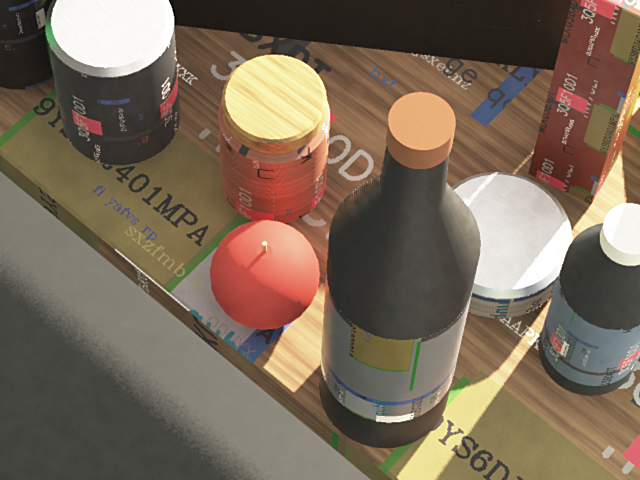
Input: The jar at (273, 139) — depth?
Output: ~1.063 metres.
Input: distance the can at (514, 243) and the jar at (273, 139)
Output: ~0.159 metres.
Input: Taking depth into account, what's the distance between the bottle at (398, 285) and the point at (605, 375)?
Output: ~0.216 metres.
